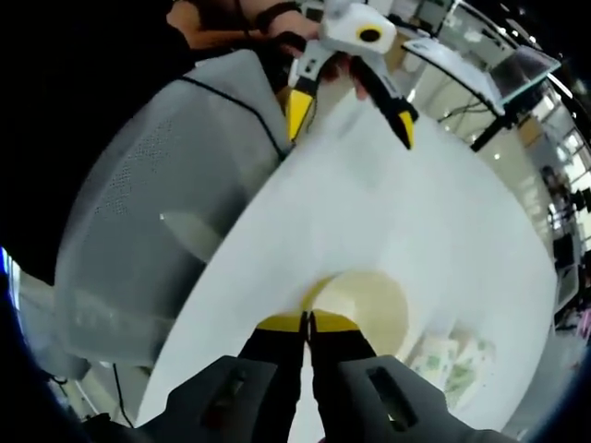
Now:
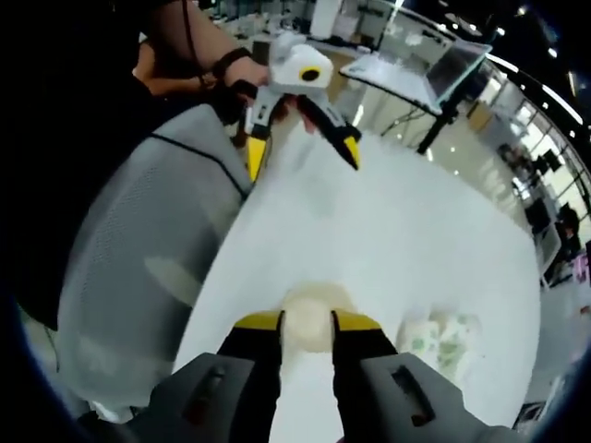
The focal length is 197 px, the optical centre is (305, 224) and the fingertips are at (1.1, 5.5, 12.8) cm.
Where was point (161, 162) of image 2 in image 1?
[190, 107]
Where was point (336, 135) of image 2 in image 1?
[391, 107]
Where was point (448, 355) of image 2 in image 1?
[457, 379]
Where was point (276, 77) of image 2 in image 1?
[330, 32]
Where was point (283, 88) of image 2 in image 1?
[337, 44]
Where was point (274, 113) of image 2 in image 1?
[324, 70]
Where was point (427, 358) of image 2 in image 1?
[437, 378]
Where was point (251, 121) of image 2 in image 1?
[297, 73]
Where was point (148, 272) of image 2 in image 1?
[164, 225]
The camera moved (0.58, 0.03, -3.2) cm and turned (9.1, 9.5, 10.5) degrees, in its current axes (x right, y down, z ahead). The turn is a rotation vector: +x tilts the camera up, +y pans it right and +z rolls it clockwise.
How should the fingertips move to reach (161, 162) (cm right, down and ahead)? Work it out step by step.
In image 1: (190, 107)
Lens distortion: too large to triangulate
Estimated depth ≈ 18.0 cm
Right of the camera ≈ -17.4 cm
Down from the camera ≈ -7.5 cm
From the fingertips = (right, down, depth) − fingertips = (-17.4, -7.5, 18.0) − (1.1, 5.5, 12.8) = (-18.5, -13.0, 5.2) cm
Between the fingers? no
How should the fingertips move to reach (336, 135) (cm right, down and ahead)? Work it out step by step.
In image 1: (391, 107)
Lens distortion: too large to triangulate
Estimated depth ≈ 25.4 cm
Right of the camera ≈ 4.4 cm
Down from the camera ≈ -12.6 cm
From the fingertips = (right, down, depth) − fingertips = (4.4, -12.6, 25.4) − (1.1, 5.5, 12.8) = (3.3, -18.1, 12.6) cm
Between the fingers? no
